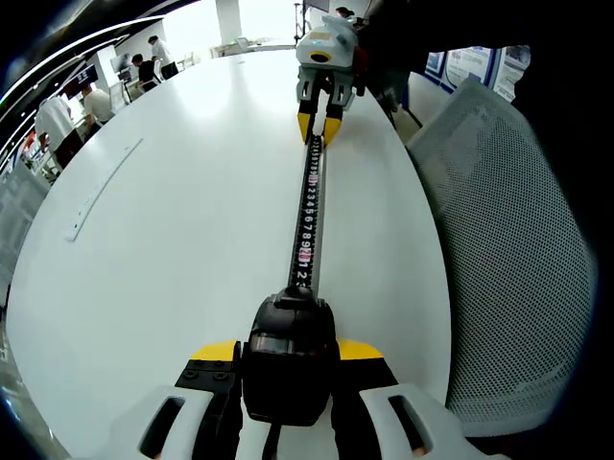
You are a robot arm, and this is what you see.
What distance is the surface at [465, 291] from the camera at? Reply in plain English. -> Along the camera's viewing axis, the surface at [465, 291] is 6.2 in out.
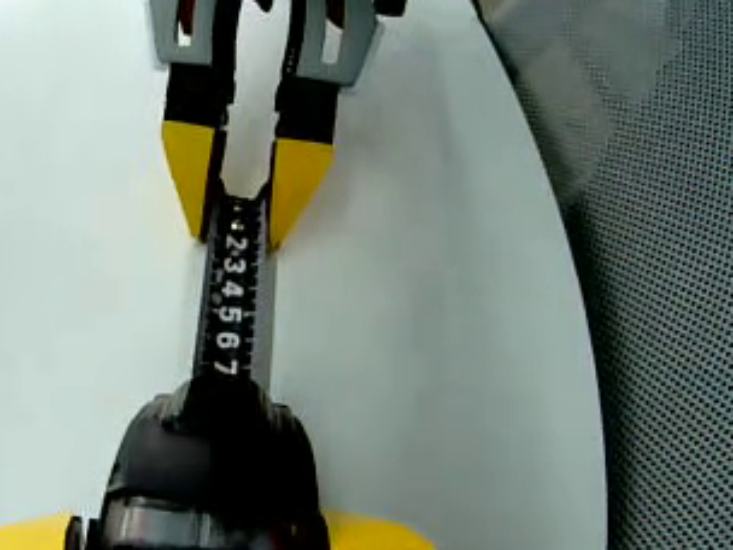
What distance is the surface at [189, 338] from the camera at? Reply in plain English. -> Along the camera's viewing axis, the surface at [189, 338] is 7.0 in out.
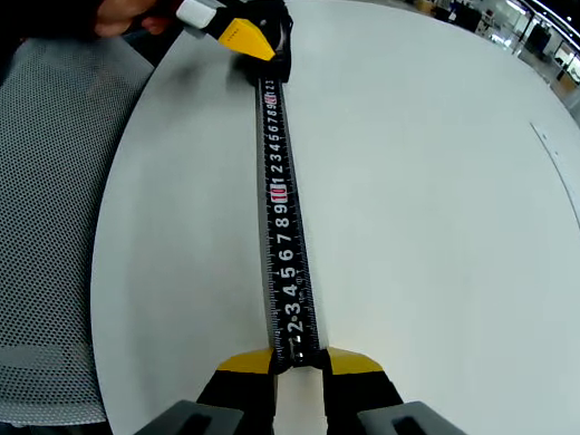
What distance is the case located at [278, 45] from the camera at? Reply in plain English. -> Along the camera's viewing axis, the case located at [278, 45] is 7.0 in out.
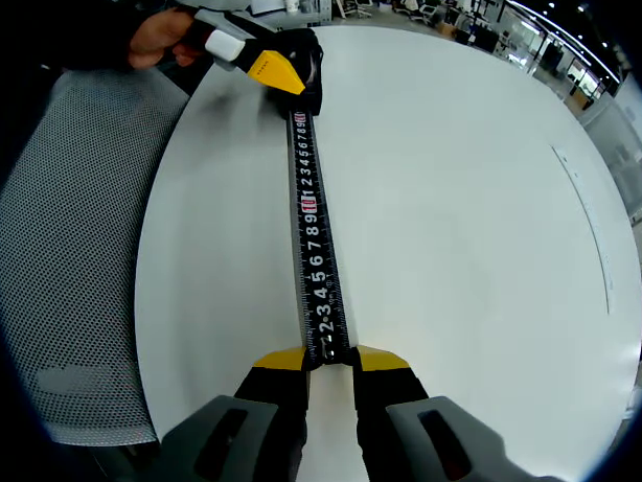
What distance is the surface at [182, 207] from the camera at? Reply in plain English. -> Along the camera's viewing axis, the surface at [182, 207] is 6.6 in out.
